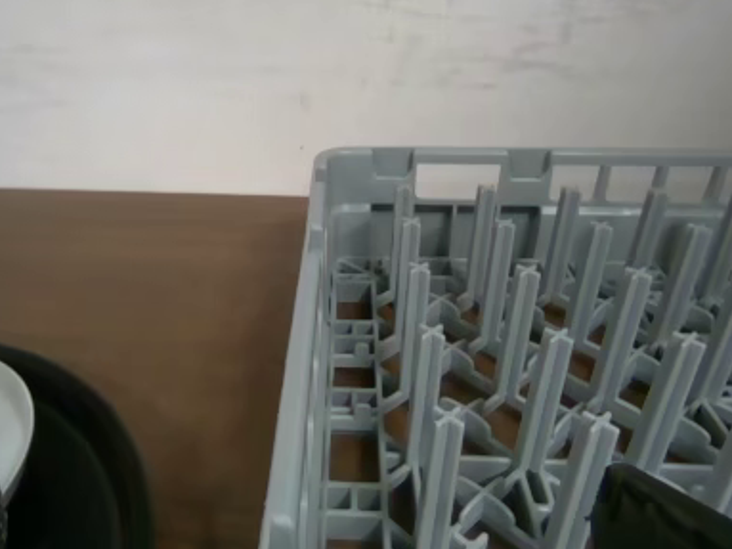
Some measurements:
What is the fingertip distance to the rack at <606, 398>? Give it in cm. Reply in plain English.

roughly 29.3cm

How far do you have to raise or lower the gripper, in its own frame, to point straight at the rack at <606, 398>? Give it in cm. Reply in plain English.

Move 13.2cm down.

